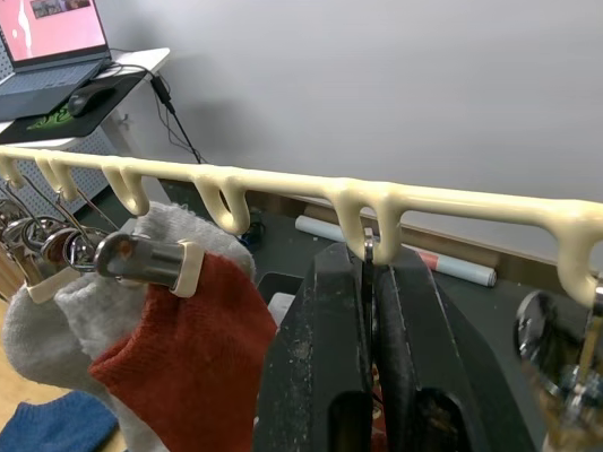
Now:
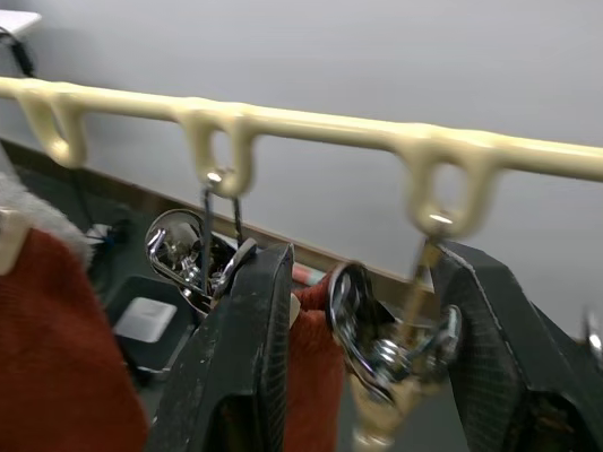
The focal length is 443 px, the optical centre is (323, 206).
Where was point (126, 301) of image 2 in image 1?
[267, 296]
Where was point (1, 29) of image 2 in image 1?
[142, 68]
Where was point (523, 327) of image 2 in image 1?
on the gripper
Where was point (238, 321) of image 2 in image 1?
on the gripper
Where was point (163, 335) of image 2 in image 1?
hidden
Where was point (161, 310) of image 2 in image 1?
hidden
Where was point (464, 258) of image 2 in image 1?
on the gripper
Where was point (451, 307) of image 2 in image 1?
on the gripper
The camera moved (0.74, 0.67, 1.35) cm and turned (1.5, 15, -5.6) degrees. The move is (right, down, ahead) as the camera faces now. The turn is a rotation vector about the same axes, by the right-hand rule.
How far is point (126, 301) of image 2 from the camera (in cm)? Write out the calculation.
Match in image 1: (267, 296)
Lens distortion: small
Corrected for the turn = (267, 296) rotated by (-1.5, -15, 5.6) degrees = (131, 303)
Disparity in x = 131 - 126 = 5 px, too small to triangulate
Depth by eye ≈ 95.1 cm
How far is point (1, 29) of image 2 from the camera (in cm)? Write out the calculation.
Match in image 1: (142, 68)
Lens distortion: too large to triangulate
Depth by eye ≈ 83.1 cm
